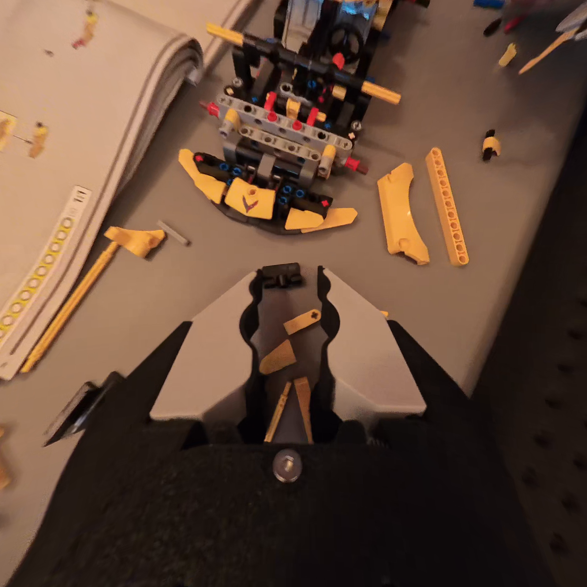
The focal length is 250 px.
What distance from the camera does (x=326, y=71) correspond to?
142 millimetres

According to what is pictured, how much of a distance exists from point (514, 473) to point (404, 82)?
0.888ft

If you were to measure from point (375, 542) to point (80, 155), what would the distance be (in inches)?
8.89

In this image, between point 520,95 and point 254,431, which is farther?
point 520,95

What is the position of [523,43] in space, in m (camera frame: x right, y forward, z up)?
(0.195, 0.208, 0.211)

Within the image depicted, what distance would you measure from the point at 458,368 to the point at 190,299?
17.6cm

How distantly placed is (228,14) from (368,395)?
0.908 feet

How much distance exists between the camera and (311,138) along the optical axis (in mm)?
151

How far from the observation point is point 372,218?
17.3 centimetres

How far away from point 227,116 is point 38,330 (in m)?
0.167

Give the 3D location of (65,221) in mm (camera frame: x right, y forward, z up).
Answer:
(-140, 152, 44)

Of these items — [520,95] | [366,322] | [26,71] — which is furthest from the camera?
[520,95]

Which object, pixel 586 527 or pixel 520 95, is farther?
pixel 520 95

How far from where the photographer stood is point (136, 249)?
0.497ft

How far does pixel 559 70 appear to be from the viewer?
205mm

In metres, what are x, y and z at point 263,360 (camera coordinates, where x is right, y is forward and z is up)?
(-0.018, 0.147, -0.040)

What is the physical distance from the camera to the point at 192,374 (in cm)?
7.3

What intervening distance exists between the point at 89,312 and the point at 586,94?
409mm

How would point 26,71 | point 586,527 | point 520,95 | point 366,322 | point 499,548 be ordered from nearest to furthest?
1. point 499,548
2. point 366,322
3. point 586,527
4. point 26,71
5. point 520,95

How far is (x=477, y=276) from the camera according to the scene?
0.169m

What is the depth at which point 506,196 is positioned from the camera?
182 mm

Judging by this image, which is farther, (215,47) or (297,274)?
(215,47)

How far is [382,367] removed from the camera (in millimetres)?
75
